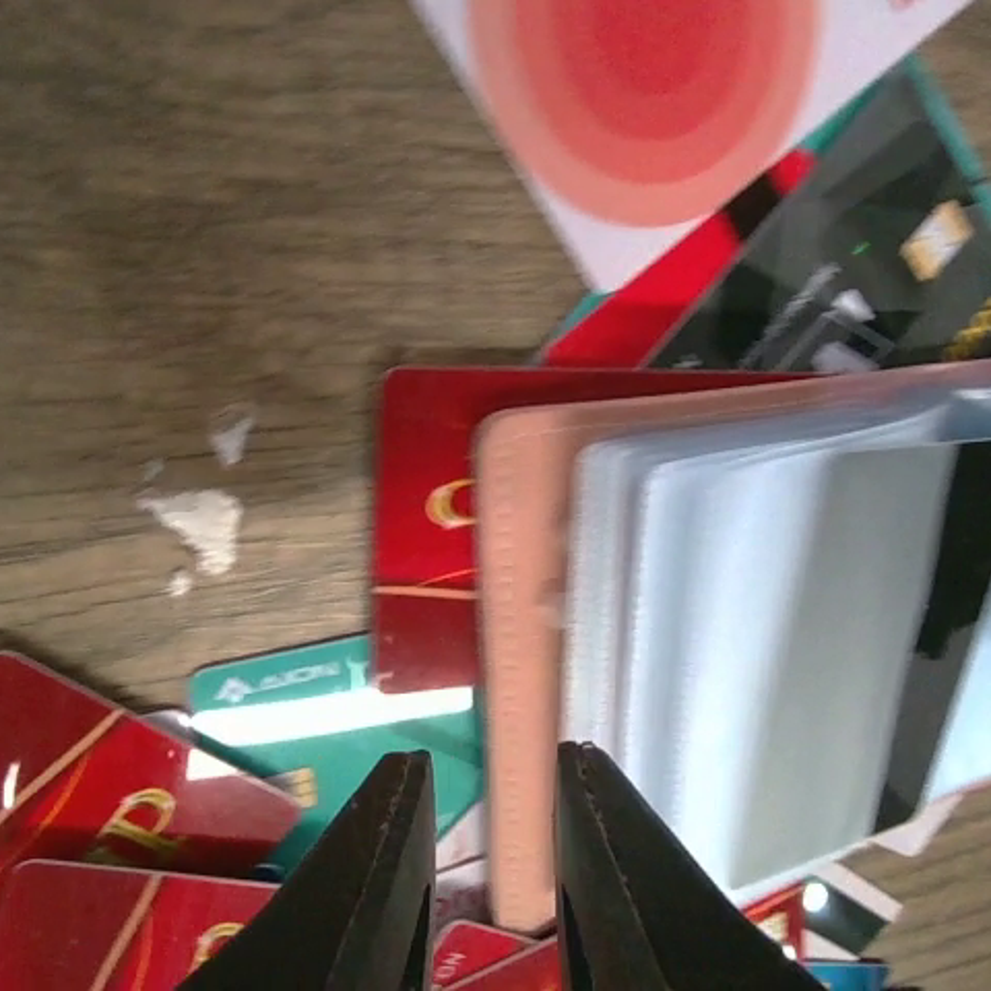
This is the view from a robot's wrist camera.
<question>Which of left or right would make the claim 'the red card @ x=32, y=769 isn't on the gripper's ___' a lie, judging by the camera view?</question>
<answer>left</answer>
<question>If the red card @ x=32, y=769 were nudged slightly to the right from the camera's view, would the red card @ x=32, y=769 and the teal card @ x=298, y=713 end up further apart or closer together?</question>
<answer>closer together</answer>
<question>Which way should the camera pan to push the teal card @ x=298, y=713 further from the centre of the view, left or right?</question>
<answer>right</answer>
